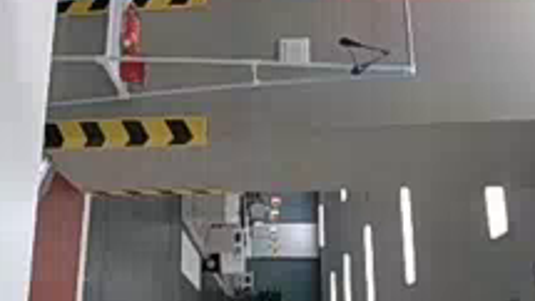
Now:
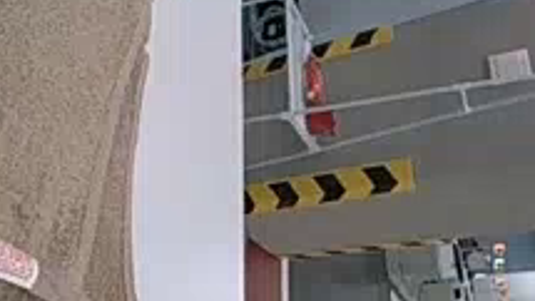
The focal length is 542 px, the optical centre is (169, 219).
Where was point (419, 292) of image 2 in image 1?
[206, 234]
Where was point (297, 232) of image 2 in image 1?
[101, 171]
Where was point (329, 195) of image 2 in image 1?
[134, 140]
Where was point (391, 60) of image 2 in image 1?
[203, 25]
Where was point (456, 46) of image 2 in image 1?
[256, 23]
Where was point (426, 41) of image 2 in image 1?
[234, 13]
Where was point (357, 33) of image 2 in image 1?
out of view
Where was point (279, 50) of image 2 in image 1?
out of view
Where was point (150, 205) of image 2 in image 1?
out of view
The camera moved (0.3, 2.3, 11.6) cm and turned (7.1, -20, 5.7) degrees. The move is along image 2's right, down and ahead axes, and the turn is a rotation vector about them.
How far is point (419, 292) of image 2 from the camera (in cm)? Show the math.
In image 1: (206, 234)
Lens distortion: small
Corrected for the turn = (206, 234) rotated by (-7.1, 20, -5.7) degrees = (416, 293)
Disparity in x = 416 − 419 = -3 px, too small to triangulate
Depth by eye ≈ 722.8 cm
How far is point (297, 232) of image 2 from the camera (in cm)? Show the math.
In image 1: (101, 171)
Lens distortion: small
Corrected for the turn = (101, 171) rotated by (-7.1, 20, -5.7) degrees = (291, 236)
Disparity in x = 291 − 297 = -6 px, too small to triangulate
Depth by eye ≈ 252.1 cm
